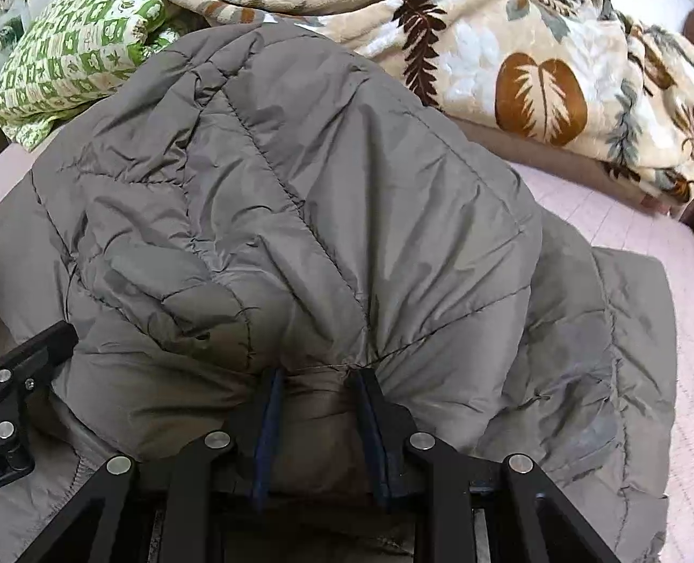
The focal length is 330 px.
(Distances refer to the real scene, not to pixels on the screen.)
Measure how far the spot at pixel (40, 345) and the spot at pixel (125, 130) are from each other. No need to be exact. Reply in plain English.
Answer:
As the crow flies, the spot at pixel (40, 345) to the spot at pixel (125, 130) is 11 centimeters.
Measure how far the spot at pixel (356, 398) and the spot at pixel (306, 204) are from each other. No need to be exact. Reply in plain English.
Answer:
As the crow flies, the spot at pixel (356, 398) to the spot at pixel (306, 204) is 8 centimeters.
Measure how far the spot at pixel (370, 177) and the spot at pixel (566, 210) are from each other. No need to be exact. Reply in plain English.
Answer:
As the crow flies, the spot at pixel (370, 177) to the spot at pixel (566, 210) is 28 centimeters.
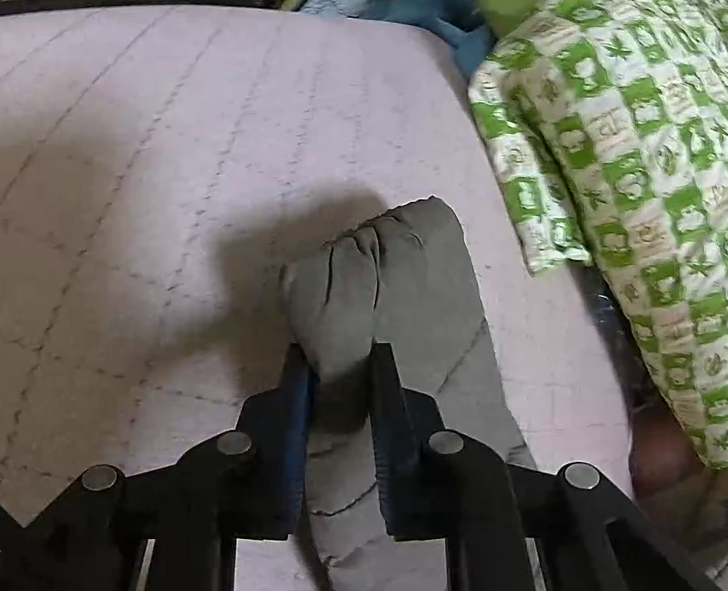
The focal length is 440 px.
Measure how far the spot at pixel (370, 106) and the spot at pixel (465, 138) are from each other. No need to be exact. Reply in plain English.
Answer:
As the crow flies, the spot at pixel (370, 106) to the spot at pixel (465, 138) is 10 centimeters.
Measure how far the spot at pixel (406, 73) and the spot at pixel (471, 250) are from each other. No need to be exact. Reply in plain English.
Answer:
As the crow flies, the spot at pixel (406, 73) to the spot at pixel (471, 250) is 16 centimeters.
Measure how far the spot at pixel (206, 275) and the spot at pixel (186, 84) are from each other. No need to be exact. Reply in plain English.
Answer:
As the crow flies, the spot at pixel (206, 275) to the spot at pixel (186, 84) is 10 centimeters.
